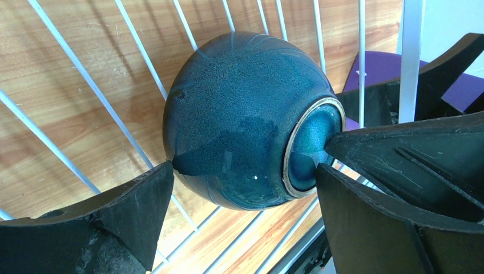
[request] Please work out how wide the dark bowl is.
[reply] About 9 centimeters
